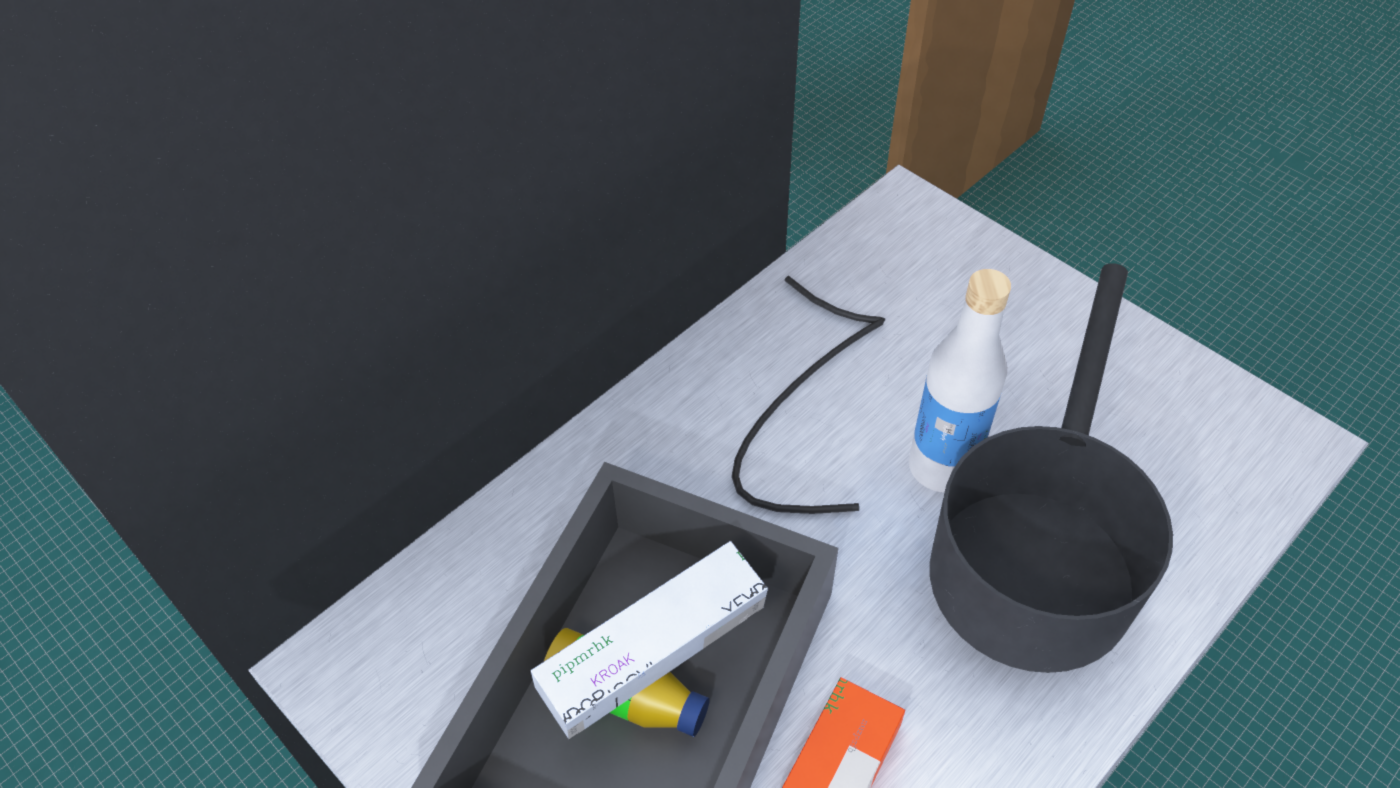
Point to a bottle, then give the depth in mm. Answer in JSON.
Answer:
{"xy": [962, 383], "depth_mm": 908}

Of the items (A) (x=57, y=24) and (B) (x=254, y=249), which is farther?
(B) (x=254, y=249)

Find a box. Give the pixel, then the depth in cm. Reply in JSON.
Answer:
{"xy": [648, 639], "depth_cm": 83.8}

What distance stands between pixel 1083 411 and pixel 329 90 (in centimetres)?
63.2

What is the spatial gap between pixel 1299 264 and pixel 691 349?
5.156ft

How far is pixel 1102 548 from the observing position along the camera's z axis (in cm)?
98.0

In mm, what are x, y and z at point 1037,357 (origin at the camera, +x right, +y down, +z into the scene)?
(316, -34, 1110)

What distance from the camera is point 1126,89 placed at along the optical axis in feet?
8.266

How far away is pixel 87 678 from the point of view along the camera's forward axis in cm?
173.8

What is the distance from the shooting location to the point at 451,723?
2.701 feet

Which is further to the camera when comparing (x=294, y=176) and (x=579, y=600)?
(x=579, y=600)

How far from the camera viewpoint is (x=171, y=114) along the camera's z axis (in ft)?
2.596

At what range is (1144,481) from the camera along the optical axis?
0.916 metres

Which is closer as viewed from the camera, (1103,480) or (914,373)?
(1103,480)

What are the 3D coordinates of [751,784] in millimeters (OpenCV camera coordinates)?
(38, 286, 868)

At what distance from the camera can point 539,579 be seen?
0.891 m

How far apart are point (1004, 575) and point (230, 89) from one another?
0.690 metres

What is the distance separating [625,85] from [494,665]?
562 millimetres

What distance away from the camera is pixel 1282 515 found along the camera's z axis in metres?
1.002
